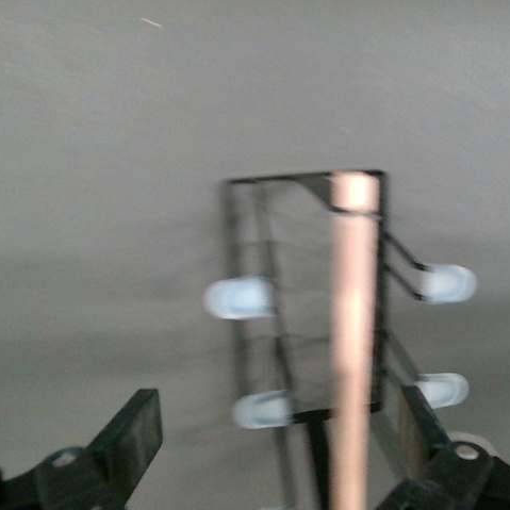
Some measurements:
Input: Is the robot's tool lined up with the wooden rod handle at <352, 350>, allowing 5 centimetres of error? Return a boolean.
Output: True
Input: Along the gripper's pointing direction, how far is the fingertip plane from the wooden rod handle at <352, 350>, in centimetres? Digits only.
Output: 4.4
